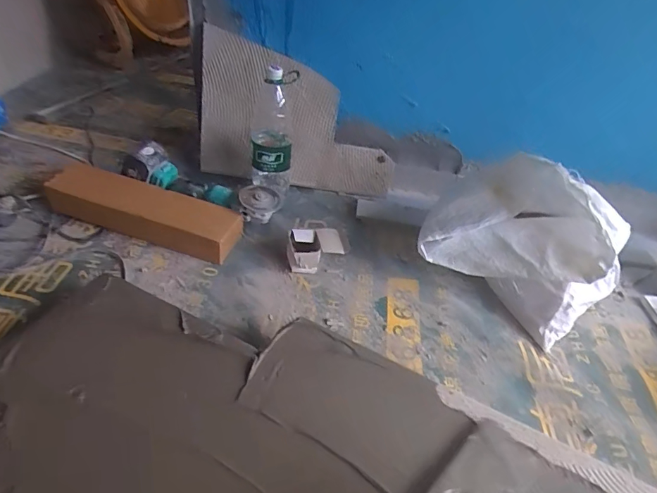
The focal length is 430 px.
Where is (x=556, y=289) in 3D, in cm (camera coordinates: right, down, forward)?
(43.5, 8.2, 82.3)

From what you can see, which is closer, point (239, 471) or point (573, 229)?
point (239, 471)

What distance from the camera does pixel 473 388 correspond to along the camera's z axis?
29.90 inches

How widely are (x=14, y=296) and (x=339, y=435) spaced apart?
61.6 centimetres

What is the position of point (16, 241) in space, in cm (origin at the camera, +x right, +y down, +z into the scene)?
(-61.3, -1.0, 85.0)

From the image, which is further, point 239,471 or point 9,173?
point 9,173

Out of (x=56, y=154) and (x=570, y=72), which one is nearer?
(x=56, y=154)

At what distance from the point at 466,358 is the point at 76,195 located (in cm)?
83.8

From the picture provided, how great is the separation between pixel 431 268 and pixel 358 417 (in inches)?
16.33

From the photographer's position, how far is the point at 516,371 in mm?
788

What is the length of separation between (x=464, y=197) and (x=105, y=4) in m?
1.121

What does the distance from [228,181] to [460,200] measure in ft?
1.875

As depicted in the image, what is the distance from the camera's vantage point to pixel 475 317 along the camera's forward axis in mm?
877

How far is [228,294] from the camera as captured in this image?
83.2cm

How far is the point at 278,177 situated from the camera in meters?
1.016

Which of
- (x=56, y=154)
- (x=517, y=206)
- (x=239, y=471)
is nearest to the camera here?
(x=239, y=471)

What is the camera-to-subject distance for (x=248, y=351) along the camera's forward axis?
0.682 m

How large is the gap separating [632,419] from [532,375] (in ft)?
0.555

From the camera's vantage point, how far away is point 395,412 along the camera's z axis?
2.114ft

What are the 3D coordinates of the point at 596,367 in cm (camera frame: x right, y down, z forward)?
(50.4, 22.8, 81.1)

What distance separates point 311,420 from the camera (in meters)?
0.639

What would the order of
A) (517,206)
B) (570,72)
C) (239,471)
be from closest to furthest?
1. (239,471)
2. (517,206)
3. (570,72)

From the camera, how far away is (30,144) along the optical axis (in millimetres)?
1060
